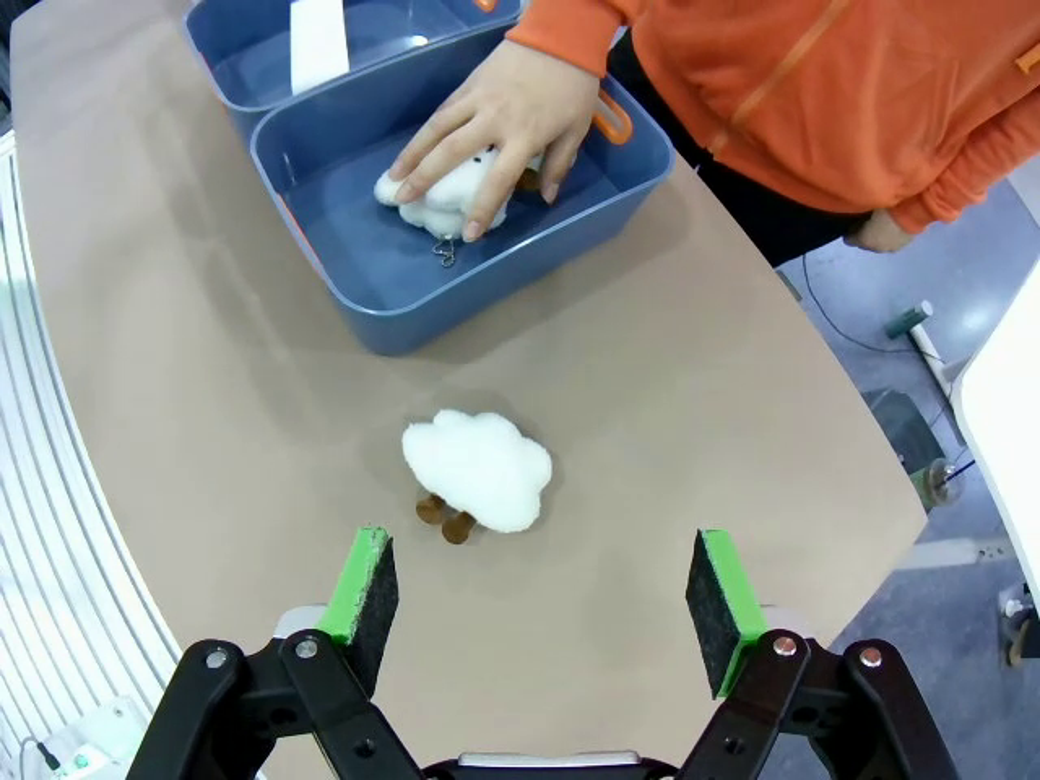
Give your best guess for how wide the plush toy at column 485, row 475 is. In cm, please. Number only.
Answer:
9.0
